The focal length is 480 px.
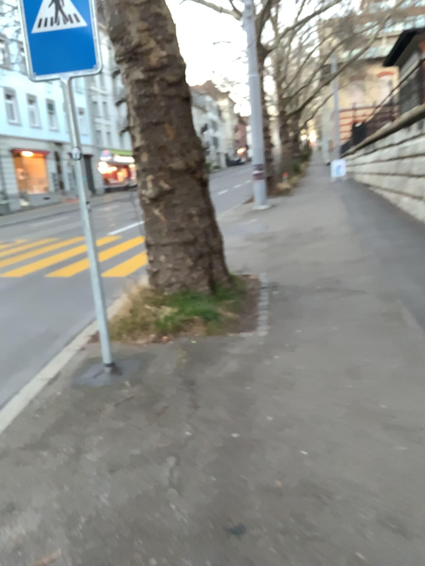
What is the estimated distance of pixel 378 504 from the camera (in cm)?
206

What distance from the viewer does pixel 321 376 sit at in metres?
3.31

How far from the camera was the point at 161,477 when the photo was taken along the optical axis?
96.1 inches

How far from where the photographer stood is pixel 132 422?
3025mm

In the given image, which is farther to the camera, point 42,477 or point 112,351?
point 112,351

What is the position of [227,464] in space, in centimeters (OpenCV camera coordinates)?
(9, 97, 247)

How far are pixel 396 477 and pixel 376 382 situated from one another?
3.15 feet

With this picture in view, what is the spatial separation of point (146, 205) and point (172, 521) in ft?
11.1

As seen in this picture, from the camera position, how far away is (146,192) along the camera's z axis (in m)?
4.90

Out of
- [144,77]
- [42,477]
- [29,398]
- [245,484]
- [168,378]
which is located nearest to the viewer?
[245,484]

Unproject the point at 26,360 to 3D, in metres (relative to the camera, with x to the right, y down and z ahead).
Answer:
(-1.78, 0.80, 4.59)

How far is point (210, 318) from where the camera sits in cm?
459

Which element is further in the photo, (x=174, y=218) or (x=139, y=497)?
(x=174, y=218)

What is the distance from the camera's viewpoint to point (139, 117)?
186 inches

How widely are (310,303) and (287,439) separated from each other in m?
2.40

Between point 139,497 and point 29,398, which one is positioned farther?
point 29,398

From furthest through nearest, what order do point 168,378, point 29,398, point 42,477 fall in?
point 29,398
point 168,378
point 42,477

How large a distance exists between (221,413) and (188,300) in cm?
174

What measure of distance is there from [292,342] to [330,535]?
2121 mm

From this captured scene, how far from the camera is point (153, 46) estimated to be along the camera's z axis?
4.63 metres

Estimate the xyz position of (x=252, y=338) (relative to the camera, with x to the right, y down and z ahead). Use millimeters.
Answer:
(361, 544, 4215)

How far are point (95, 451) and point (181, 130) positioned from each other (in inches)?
129

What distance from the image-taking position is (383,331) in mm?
3912
